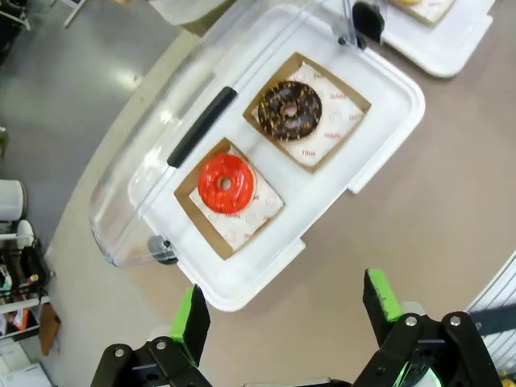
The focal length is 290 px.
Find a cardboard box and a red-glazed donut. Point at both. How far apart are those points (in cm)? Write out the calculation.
Cardboard box: pixel (296, 60), depth ≈ 40.2 cm
Red-glazed donut: pixel (230, 201), depth ≈ 42.5 cm
Gap in the image plane ≈ 23.1 cm
Depth gap = 42.5 − 40.2 = 2.3 cm
Total distance = √(gap in the image plane² + depth gap²) = √(23.1² + 2.3²) = 23.2 cm
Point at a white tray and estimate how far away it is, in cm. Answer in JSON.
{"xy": [230, 282], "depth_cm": 45.2}
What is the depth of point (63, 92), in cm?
204.4
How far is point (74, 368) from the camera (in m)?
1.985
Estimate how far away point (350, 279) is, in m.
0.403
